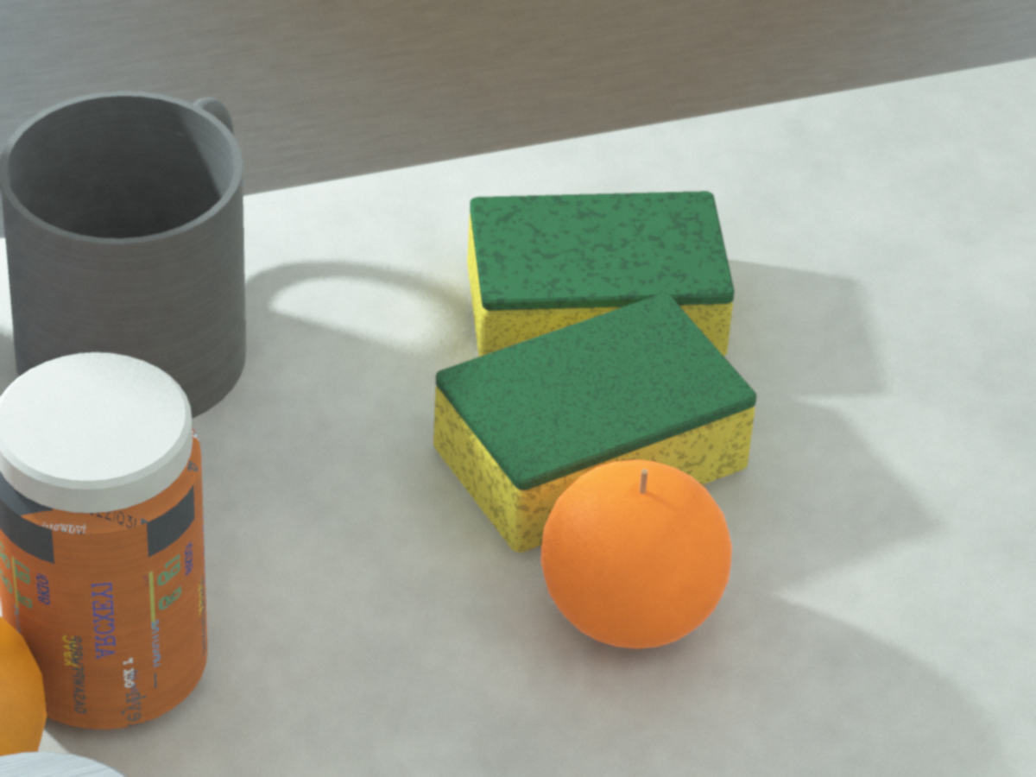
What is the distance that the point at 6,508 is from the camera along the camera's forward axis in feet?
3.48

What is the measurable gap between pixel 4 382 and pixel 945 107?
44.0 cm

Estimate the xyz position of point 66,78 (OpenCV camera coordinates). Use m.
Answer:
(-0.374, -0.257, 2.639)

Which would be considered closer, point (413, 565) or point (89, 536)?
point (89, 536)

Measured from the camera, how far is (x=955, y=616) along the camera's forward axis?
118.5 centimetres

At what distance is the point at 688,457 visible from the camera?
1.21 meters

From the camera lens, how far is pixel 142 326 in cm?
120.1

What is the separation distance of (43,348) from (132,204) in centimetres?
8.3

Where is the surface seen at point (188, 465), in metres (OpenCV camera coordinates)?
(-0.111, 0.026, 1.073)

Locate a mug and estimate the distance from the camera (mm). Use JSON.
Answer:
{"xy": [129, 192], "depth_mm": 1270}

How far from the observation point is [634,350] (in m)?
1.23

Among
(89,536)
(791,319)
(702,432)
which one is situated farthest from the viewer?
(791,319)

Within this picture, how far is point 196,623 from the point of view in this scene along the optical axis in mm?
1116

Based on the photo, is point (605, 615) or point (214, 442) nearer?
point (605, 615)

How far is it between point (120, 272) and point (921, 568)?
1.052 ft

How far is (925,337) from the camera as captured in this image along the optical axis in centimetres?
129.9

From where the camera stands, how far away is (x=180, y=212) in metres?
1.27

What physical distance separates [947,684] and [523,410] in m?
0.19
